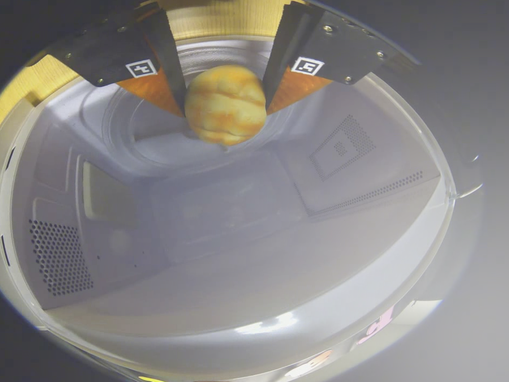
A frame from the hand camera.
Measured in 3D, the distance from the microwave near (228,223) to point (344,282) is 0.229 m.
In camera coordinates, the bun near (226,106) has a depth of 0.102 m.
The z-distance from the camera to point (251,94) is 0.103 m.
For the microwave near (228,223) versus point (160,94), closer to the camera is point (160,94).
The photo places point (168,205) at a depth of 0.273 m.
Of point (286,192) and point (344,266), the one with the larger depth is point (286,192).
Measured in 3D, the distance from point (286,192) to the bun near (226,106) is 0.247 m.
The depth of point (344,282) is 0.078 m.
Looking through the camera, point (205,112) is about 0.104 m away.
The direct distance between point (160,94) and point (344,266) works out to 0.179 m.
